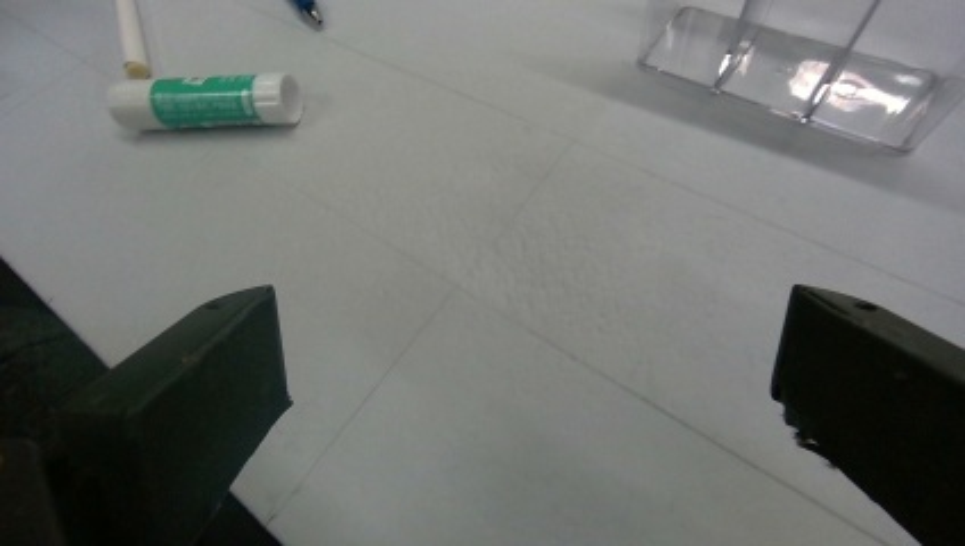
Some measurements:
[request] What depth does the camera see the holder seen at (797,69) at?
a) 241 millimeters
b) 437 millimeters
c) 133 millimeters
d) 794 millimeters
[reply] a
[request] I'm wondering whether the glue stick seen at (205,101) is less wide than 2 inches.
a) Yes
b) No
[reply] a
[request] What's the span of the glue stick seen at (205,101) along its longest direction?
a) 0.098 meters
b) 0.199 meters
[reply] a
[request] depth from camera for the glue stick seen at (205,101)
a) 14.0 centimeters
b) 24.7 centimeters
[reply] b
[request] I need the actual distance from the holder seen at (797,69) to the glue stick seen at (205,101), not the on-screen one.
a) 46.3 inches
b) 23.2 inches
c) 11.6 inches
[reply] c
